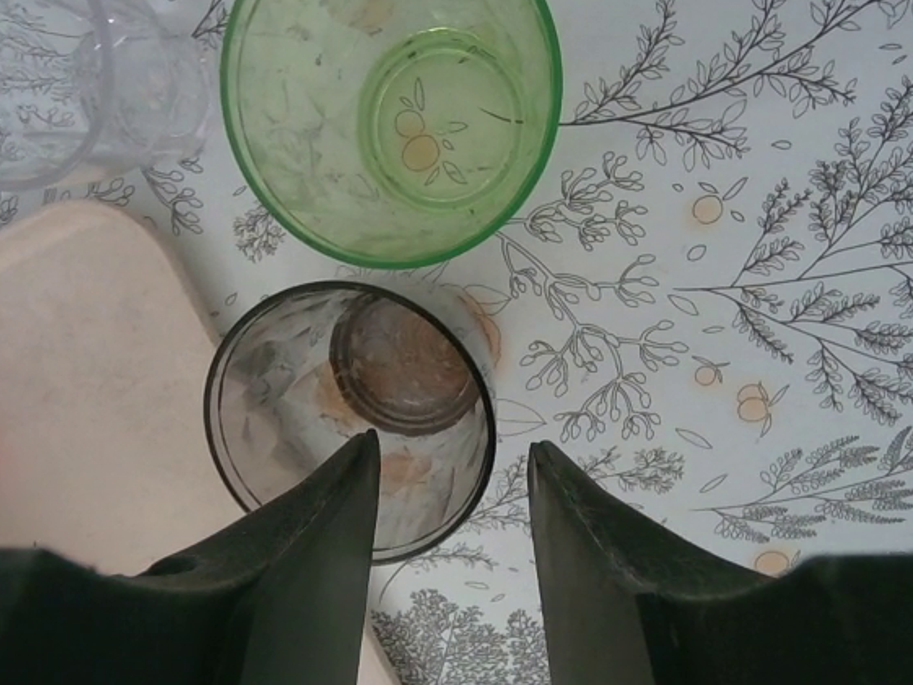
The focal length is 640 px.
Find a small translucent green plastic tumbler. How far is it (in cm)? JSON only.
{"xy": [389, 108], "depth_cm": 20.7}
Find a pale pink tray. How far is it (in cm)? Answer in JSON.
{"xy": [75, 347], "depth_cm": 24.3}
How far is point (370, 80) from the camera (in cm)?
20.6
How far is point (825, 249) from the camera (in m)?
0.201
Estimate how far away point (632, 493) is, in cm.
23.2
